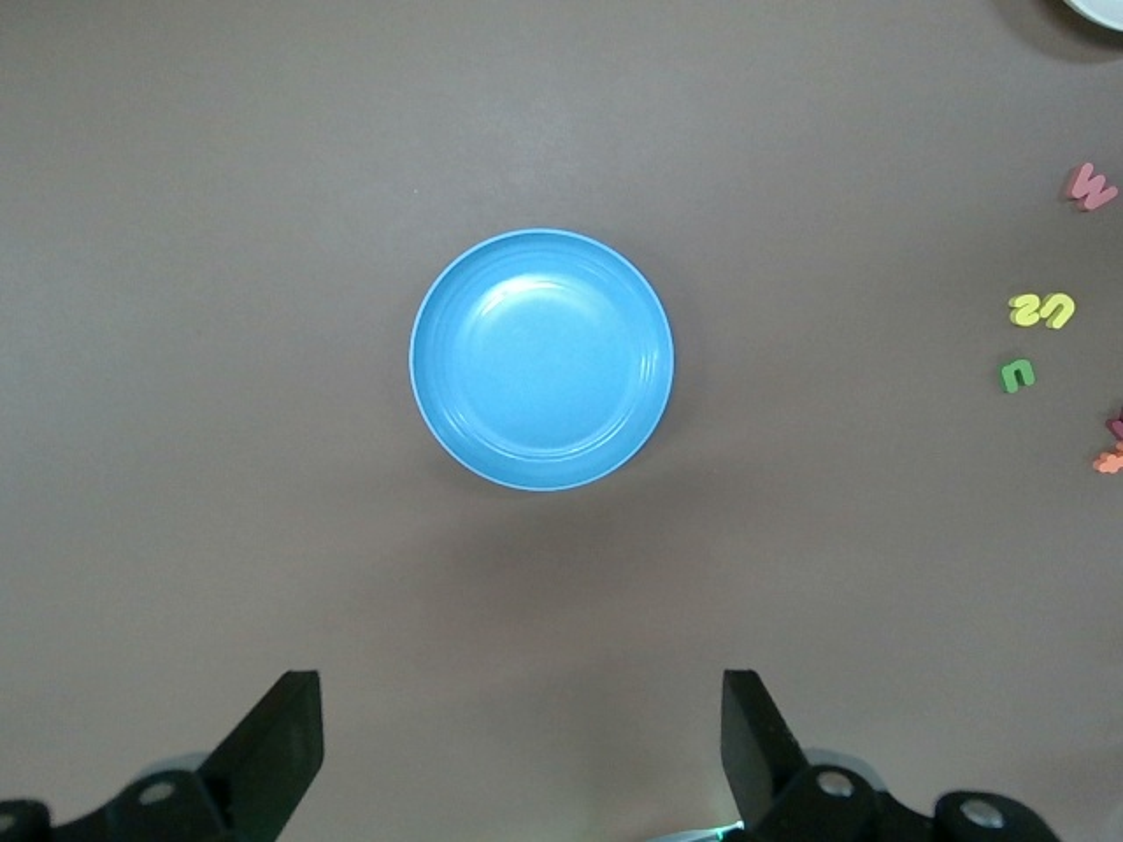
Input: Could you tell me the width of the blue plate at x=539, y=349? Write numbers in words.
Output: One hundred ninety-five millimetres.
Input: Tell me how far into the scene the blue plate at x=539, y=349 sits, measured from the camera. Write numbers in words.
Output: Five hundred twenty-three millimetres.
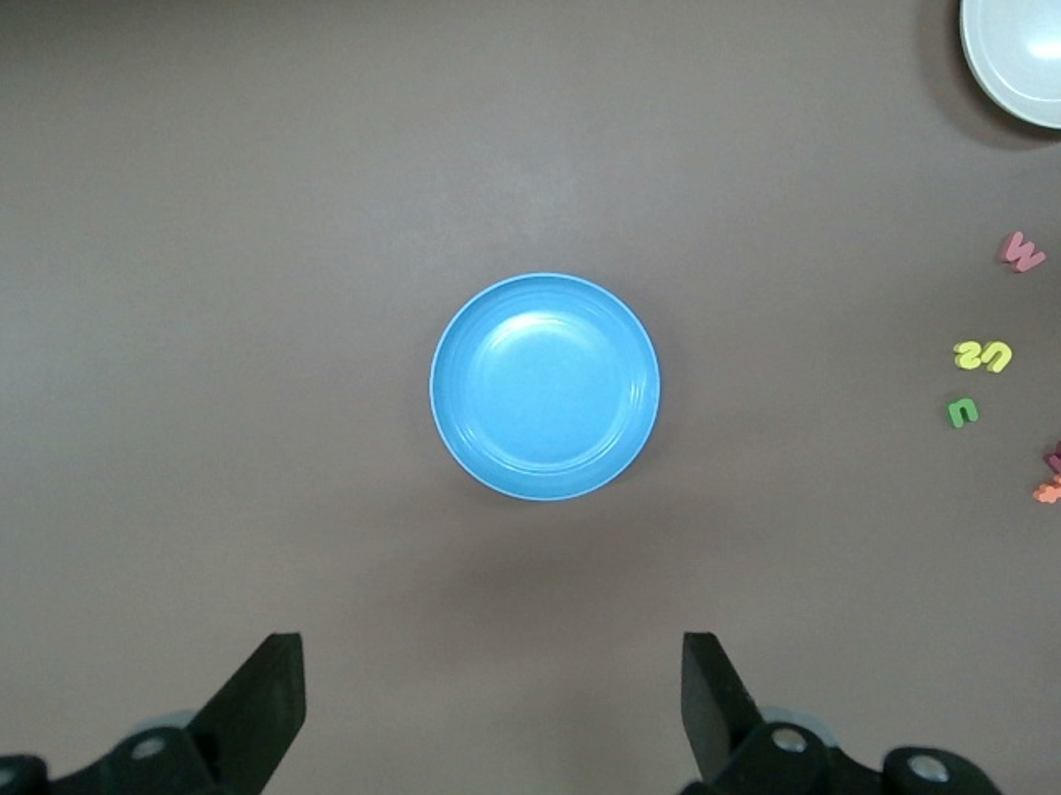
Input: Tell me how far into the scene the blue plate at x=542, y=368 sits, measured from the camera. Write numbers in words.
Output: Five hundred sixty-seven millimetres.
